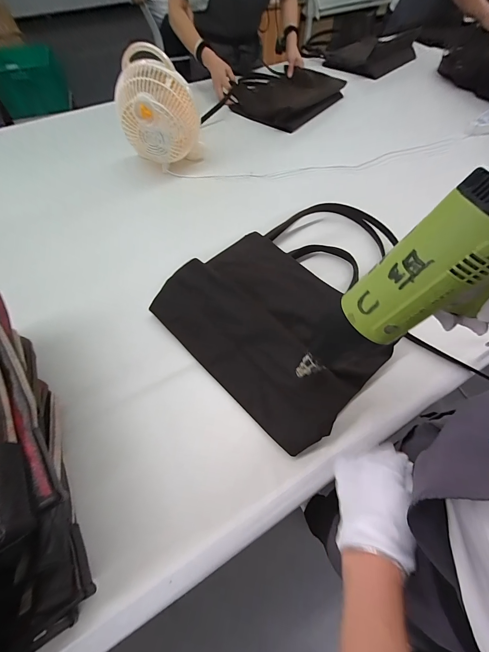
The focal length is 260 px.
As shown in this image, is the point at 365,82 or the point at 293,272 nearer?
the point at 293,272

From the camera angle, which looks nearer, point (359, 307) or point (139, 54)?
point (359, 307)

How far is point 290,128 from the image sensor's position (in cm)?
84.9

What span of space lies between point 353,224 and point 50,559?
779 mm

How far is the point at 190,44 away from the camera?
2.903ft

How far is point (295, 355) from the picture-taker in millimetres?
437

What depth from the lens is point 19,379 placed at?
0.298 metres

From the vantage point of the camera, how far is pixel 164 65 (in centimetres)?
59.2

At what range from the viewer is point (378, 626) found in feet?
0.730

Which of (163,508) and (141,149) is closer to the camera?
(163,508)

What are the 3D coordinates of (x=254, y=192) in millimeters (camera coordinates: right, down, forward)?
(30, -400, 791)

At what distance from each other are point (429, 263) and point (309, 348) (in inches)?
9.88

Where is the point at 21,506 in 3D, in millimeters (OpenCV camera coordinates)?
(-194, 158, 230)

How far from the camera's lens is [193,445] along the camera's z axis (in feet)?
1.362

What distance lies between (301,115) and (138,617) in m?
1.211

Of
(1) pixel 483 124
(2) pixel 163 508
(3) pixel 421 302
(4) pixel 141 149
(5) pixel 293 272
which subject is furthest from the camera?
(1) pixel 483 124

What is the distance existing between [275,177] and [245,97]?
1.396ft

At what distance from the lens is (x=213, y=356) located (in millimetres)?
470

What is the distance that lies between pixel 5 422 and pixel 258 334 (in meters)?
0.345

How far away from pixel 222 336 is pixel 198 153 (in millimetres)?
601

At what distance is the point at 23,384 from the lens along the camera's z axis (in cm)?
29.8

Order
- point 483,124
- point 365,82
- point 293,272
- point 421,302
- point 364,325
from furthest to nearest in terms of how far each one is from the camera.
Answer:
point 365,82 > point 483,124 > point 293,272 > point 364,325 > point 421,302

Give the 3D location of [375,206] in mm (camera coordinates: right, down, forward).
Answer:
(445, -405, 895)
